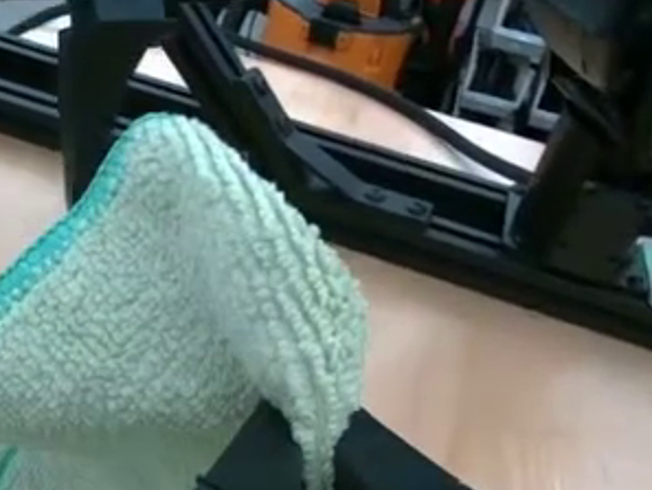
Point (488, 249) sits 33.3 centimeters from the camera.
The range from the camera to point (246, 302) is 10.3 centimeters.
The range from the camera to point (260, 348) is 10.1 centimeters.
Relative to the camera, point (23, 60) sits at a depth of 38.4 centimeters.
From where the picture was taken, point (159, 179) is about 11.7 centimeters away.
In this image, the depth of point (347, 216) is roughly 33.2 centimeters.
